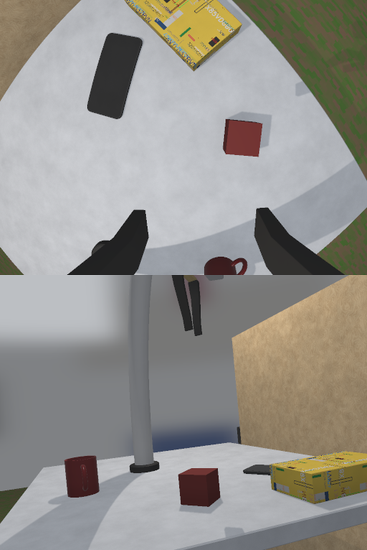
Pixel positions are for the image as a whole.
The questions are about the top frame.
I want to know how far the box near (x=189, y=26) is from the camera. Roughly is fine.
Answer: 36cm
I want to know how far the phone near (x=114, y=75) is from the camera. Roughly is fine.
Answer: 42cm
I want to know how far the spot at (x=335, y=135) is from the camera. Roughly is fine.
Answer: 40cm
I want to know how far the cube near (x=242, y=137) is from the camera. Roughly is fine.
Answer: 37cm
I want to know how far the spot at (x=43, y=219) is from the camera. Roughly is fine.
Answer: 48cm
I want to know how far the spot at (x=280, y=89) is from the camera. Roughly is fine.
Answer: 40cm
